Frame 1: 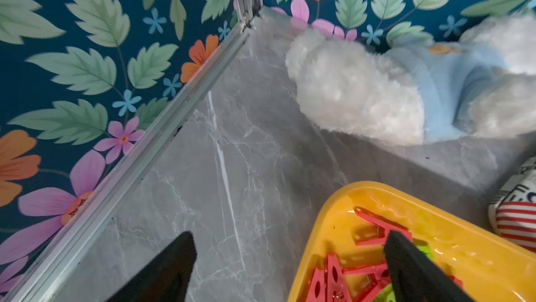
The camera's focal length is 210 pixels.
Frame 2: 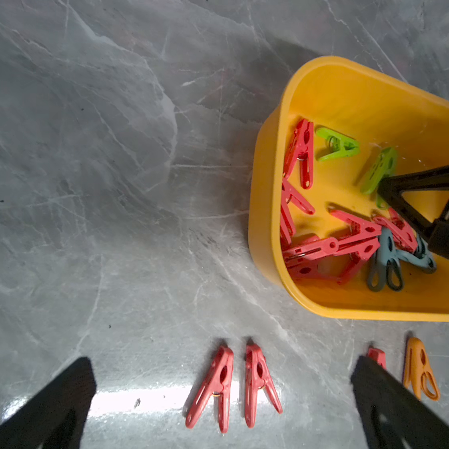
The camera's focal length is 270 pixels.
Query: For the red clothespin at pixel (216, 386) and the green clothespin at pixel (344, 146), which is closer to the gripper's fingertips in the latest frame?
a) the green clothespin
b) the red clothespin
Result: b) the red clothespin
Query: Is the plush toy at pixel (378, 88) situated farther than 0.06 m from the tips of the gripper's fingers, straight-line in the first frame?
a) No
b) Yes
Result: b) Yes
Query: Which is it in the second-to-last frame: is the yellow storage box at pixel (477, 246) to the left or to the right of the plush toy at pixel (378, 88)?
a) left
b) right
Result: b) right
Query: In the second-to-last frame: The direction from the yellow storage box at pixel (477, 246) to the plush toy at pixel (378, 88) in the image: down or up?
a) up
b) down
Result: a) up
